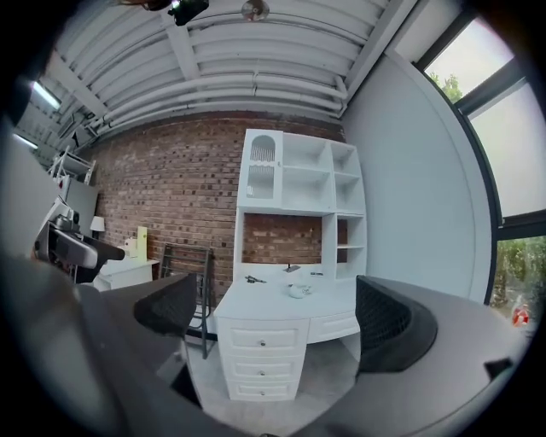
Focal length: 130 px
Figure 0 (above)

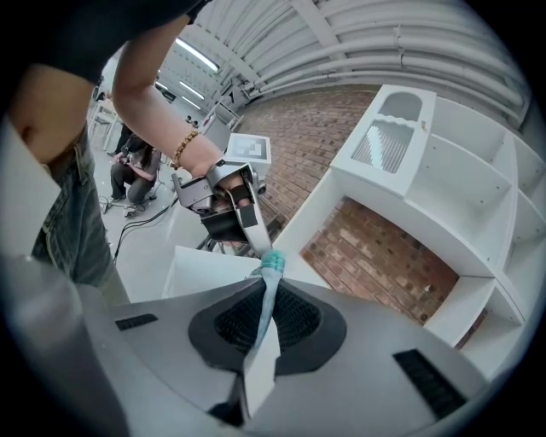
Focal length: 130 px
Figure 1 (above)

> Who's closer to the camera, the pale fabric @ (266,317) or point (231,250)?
The pale fabric @ (266,317) is the nearer one.
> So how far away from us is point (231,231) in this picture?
The depth is 0.202 m.
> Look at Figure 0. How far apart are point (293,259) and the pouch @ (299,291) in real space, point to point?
It's about 0.528 m.
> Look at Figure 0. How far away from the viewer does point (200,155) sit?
1.183 m from the camera.
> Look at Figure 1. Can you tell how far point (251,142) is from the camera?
I'd say 0.176 m.
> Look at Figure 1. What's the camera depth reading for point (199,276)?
The camera is 0.301 m from point (199,276).
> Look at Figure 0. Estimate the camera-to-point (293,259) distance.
Maybe 1.128 m.
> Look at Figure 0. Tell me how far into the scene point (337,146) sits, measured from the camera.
About 1.008 m from the camera.
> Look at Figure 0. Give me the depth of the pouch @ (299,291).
0.602 m, roughly.
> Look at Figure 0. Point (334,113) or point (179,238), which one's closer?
Point (179,238), by the look of it.
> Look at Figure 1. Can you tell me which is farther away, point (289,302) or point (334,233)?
It would be point (334,233).
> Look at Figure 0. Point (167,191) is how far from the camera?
Estimated at 1.101 m.
